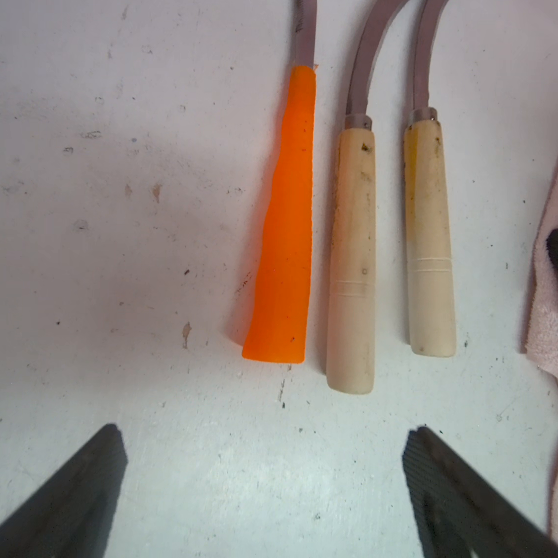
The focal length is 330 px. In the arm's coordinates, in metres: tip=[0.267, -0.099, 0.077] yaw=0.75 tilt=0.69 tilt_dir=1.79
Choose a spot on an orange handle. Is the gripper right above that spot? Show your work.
Orange handle: at (286, 233)
Spot straight below the gripper: (207, 387)
Offset right in the image ≈ 0.034 m
Offset up in the image ≈ 0.068 m
Image right, in the arm's axes = (cos(yaw), sin(yaw)) = (cos(0.75), sin(0.75)) = (0.732, 0.682)
Image up, in the arm's axes = (-sin(yaw), cos(yaw)) = (-0.682, 0.732)
Move = offset right × image right + offset up × image up = 0.034 × (0.732, 0.682) + 0.068 × (-0.682, 0.732) = (-0.021, 0.073) m
Goal = tip + move = (0.267, -0.099) + (-0.021, 0.073) = (0.246, -0.026) m
Length of the move = √((-0.021)² + 0.073²) = 0.076 m
Lined up (within 0.02 m)? 0.076 ≥ 0.02, so no
